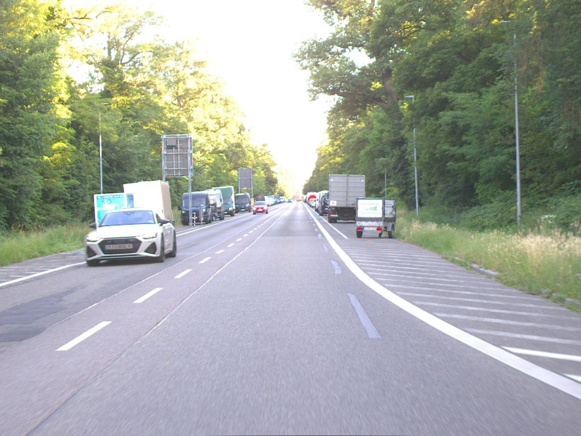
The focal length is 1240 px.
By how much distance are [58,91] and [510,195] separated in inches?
947

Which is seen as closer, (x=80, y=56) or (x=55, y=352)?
(x=55, y=352)

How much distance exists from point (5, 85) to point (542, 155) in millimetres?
25109

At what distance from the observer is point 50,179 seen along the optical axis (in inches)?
2409

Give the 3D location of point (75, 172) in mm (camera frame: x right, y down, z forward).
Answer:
(-11692, -2487, 67683)

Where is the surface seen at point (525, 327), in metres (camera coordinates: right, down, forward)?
(2.83, 1.31, 14.95)

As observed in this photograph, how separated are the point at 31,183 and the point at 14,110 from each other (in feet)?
11.8

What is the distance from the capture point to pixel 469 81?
6411 centimetres

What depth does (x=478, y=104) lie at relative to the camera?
2331 inches

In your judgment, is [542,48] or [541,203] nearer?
[542,48]

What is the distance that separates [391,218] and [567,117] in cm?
920

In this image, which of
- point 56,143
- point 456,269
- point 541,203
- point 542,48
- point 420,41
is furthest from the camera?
point 420,41

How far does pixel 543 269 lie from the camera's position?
21909mm

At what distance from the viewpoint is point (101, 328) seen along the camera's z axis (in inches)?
588

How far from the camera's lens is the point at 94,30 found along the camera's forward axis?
254 feet

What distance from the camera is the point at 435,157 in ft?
252

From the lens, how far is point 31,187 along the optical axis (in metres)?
61.6

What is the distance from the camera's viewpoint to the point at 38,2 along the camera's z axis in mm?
65278

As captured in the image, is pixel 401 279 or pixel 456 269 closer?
pixel 401 279

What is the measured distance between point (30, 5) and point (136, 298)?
48610mm

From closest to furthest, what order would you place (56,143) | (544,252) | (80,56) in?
1. (544,252)
2. (56,143)
3. (80,56)

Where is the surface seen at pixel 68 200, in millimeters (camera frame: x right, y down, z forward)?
(-13822, -1096, 77540)

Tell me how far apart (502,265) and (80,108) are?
50.3 meters
